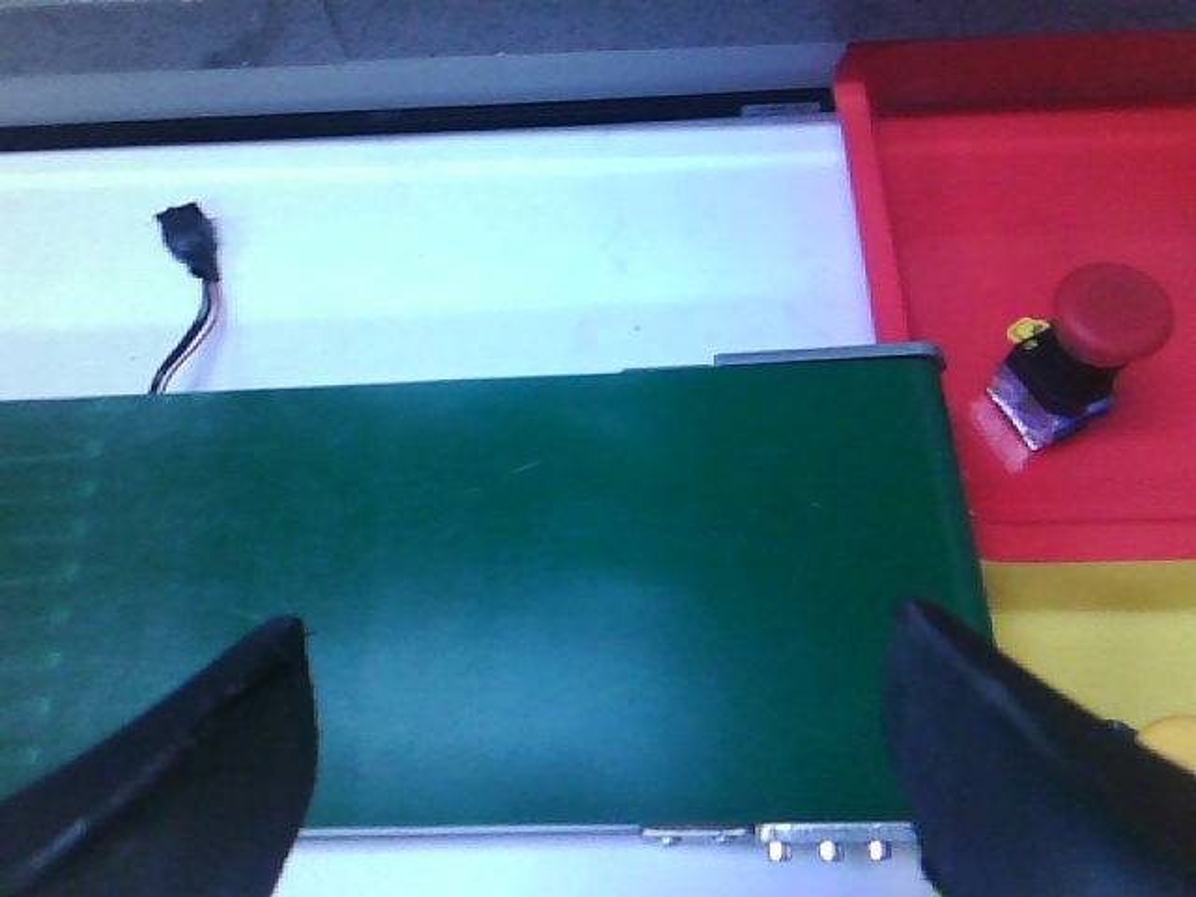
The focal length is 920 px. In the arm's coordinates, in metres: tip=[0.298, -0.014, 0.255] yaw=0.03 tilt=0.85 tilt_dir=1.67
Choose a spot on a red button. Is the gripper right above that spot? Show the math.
Red button: at (1114, 316)
Where the gripper would land: (664, 815)
Offset right in the image ≈ 0.158 m
Offset up in the image ≈ 0.150 m
Image right, in the arm's axes = (cos(yaw), sin(yaw)) = (cos(0.03), sin(0.03)) = (1.000, 0.030)
Image up, in the arm's axes = (-sin(yaw), cos(yaw)) = (-0.030, 1.000)
Move = offset right · image right + offset up · image up = 0.158 · (1.000, 0.030) + 0.150 · (-0.030, 1.000) = (0.153, 0.155) m
Target = tip + move = (0.298, -0.014) + (0.153, 0.155) = (0.451, 0.141) m
Length of the move = √(0.153² + 0.155²) = 0.218 m
Lined up (within 0.02 m)? 0.218 ≥ 0.02, so no
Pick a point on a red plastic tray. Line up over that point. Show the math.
Red plastic tray: at (1015, 159)
Where the gripper would land: (664, 815)
Offset right in the image ≈ 0.171 m
Offset up in the image ≈ 0.278 m
Image right, in the arm's axes = (cos(yaw), sin(yaw)) = (cos(0.03), sin(0.03)) = (1.000, 0.030)
Image up, in the arm's axes = (-sin(yaw), cos(yaw)) = (-0.030, 1.000)
Move = offset right · image right + offset up · image up = 0.171 · (1.000, 0.030) + 0.278 · (-0.030, 1.000) = (0.163, 0.283) m
Target = tip + move = (0.298, -0.014) + (0.163, 0.283) = (0.461, 0.269) m
Length of the move = √(0.163² + 0.283²) = 0.327 m
Lined up before the move (within 0.02 m)? 0.327 ≥ 0.02, so no
